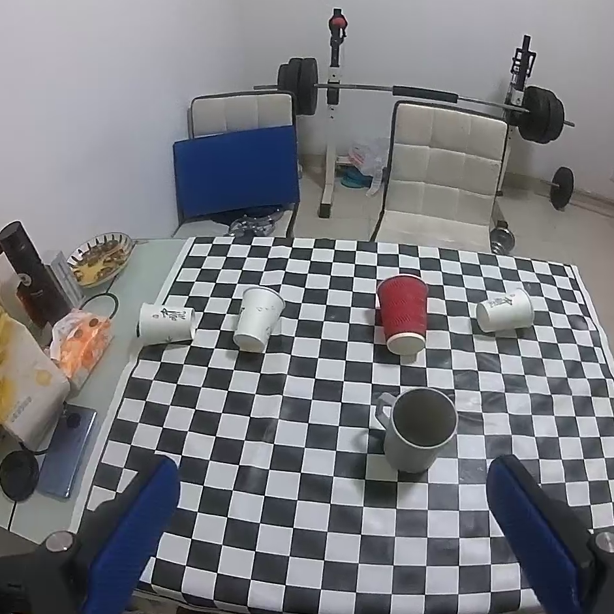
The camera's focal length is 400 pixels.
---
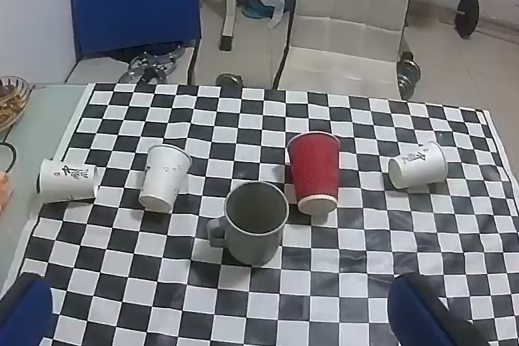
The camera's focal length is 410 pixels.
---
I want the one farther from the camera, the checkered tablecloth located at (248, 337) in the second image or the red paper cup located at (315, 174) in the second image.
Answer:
the red paper cup
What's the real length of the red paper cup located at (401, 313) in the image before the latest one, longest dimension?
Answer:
125 millimetres
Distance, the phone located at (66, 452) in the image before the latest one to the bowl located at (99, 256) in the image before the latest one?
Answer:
445 millimetres
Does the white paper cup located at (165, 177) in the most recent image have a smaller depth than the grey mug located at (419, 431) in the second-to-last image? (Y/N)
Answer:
N
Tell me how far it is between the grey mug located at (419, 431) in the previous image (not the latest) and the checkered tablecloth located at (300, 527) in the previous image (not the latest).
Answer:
188 millimetres
